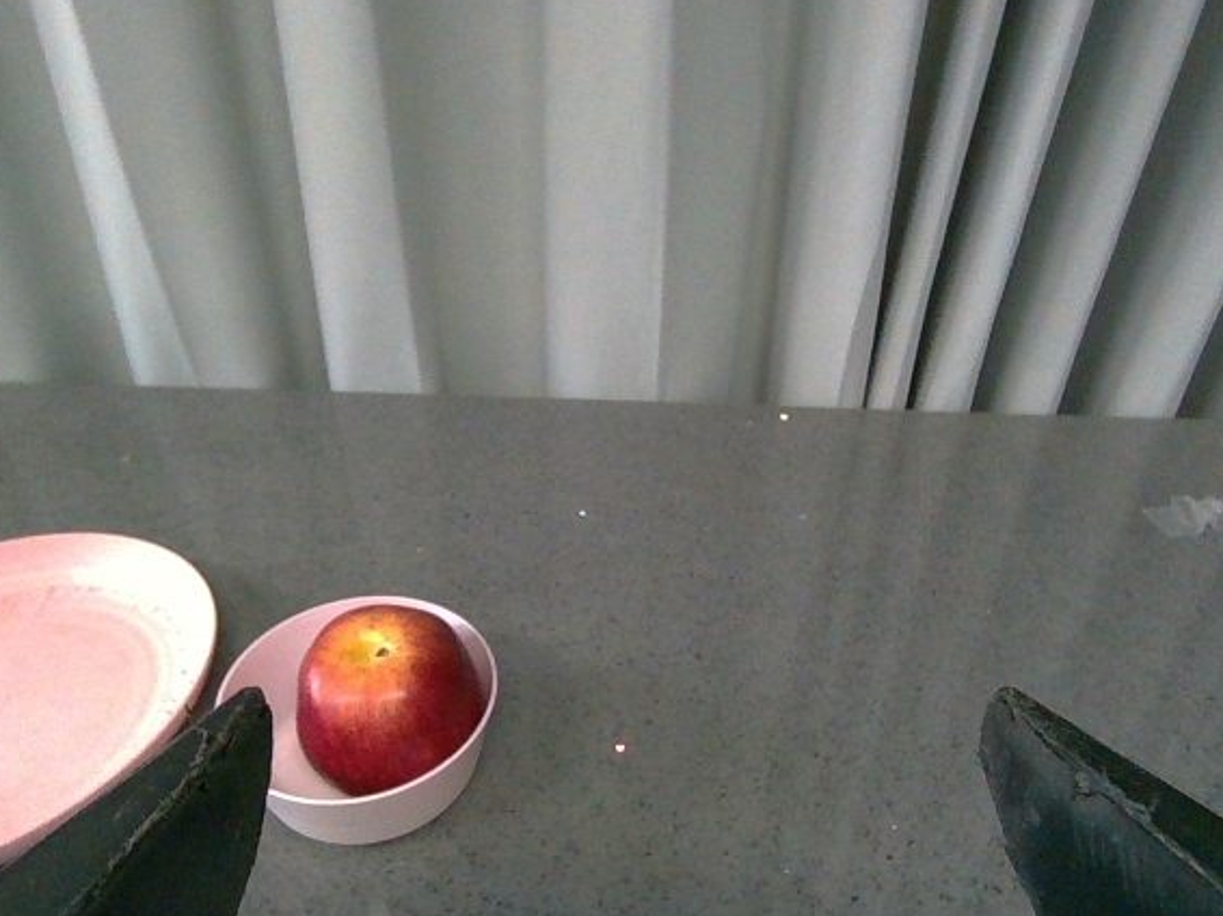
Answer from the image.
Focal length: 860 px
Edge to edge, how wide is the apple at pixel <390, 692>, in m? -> 0.08
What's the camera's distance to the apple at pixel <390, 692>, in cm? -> 34
